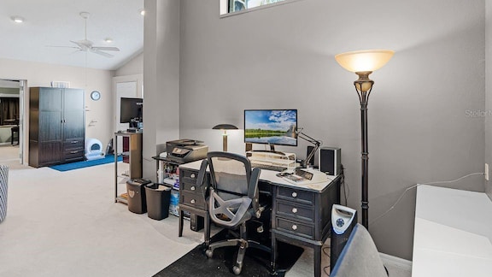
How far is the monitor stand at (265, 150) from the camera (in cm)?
293.8
